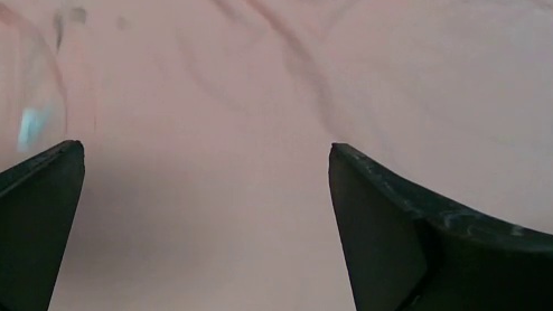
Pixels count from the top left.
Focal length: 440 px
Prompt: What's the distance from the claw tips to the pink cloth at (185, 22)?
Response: 21.1 centimeters.

